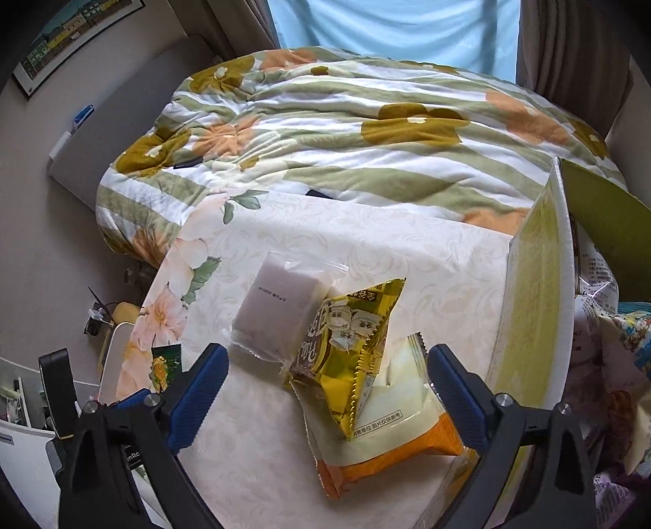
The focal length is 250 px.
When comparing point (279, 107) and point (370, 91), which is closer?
point (370, 91)

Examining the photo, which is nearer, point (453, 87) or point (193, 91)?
point (453, 87)

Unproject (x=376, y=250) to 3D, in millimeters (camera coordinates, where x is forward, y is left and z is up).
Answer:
(234, -49, 26)

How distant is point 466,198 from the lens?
0.415 metres

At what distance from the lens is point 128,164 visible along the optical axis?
62.7 cm

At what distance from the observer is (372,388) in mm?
140

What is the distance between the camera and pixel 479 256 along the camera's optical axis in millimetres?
206

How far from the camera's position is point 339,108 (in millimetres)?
616

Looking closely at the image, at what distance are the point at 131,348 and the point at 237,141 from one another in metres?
0.685

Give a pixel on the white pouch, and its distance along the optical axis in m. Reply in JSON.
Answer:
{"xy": [281, 313], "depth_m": 0.197}

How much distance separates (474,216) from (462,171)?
0.107 metres

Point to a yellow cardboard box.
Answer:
(533, 309)

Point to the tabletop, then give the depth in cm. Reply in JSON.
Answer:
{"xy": [407, 243], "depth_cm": 23.0}

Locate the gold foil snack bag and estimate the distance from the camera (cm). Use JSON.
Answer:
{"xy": [354, 358], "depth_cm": 12.2}

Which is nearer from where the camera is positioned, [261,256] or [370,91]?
[261,256]

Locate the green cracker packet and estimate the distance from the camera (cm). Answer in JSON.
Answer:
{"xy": [164, 366], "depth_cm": 23.9}

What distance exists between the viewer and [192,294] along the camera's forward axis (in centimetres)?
27.0

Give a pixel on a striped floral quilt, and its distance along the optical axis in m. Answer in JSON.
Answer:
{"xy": [346, 134], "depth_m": 0.560}

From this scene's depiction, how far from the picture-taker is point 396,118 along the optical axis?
54.9cm

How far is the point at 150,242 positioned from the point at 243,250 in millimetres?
582

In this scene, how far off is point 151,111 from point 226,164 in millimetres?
658

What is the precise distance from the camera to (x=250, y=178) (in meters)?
0.597

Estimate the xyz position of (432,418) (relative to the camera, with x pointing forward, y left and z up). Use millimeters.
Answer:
(125, -65, -86)
